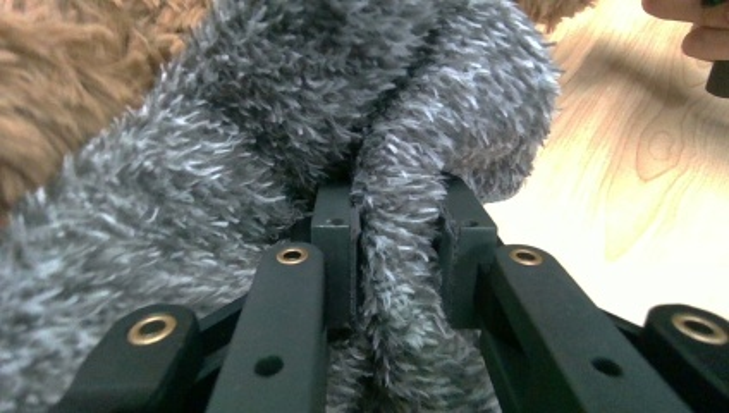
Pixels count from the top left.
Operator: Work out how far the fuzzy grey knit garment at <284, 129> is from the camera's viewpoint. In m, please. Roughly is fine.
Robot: approximately 0.10 m
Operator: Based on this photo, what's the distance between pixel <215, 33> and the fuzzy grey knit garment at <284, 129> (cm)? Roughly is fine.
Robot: approximately 3 cm
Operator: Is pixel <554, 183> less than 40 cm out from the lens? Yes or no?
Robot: yes
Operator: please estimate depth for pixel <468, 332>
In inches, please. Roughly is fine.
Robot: approximately 3 in
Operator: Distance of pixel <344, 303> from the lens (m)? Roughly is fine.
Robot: approximately 0.08 m
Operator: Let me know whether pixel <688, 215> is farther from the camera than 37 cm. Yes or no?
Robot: no
